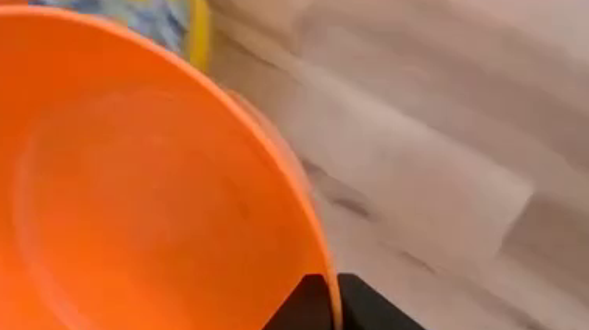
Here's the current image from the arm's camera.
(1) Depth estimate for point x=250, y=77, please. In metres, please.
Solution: Around 0.286 metres.
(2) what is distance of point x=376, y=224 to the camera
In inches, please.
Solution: 9.8 inches from the camera.
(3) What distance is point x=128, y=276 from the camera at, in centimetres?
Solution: Depth: 14.6 centimetres.
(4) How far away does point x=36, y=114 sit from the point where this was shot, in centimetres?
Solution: 13.4 centimetres from the camera.
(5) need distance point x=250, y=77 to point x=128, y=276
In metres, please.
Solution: Just about 0.164 metres.
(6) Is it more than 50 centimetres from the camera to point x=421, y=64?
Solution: No
